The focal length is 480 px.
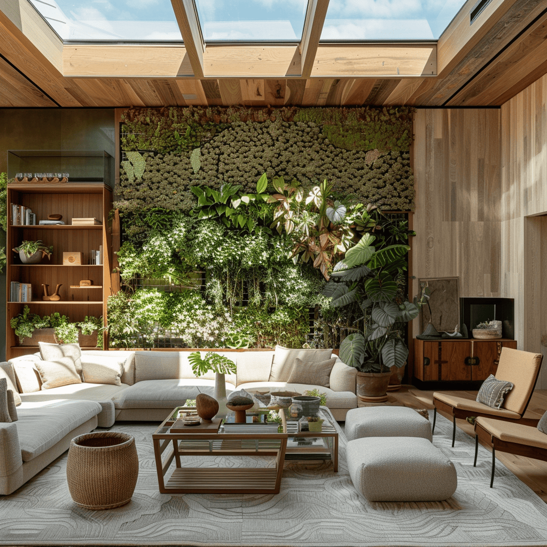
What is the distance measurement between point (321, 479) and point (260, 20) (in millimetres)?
4472

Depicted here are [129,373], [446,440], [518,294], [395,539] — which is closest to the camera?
[395,539]

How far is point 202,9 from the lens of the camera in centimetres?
490

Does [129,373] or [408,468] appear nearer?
[408,468]

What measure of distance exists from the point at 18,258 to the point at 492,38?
20.9ft

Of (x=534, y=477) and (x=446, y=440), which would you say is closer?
(x=534, y=477)

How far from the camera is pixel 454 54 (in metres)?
5.21

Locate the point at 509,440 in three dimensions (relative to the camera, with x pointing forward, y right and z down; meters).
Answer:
(3.32, 1.64, 1.16)

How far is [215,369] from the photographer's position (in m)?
4.30

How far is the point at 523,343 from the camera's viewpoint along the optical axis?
6.50 m

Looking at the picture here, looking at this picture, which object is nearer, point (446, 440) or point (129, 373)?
point (446, 440)

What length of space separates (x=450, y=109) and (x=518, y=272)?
2.53m

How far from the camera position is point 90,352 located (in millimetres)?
5590

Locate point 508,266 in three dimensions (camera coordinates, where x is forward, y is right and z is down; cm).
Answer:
(682, 334, -10)

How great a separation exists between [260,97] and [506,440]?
5.15 m

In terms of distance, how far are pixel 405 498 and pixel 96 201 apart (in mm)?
5656

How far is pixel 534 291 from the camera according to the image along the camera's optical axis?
6500 mm

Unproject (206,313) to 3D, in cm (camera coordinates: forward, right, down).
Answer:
(659, -92, 55)

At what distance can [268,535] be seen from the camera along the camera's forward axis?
2719 mm

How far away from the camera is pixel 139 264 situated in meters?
6.62

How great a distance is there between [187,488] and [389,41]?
5.15 meters

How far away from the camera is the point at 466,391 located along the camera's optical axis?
6504 mm

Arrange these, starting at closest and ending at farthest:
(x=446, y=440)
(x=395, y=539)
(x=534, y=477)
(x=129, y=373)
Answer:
(x=395, y=539)
(x=534, y=477)
(x=446, y=440)
(x=129, y=373)
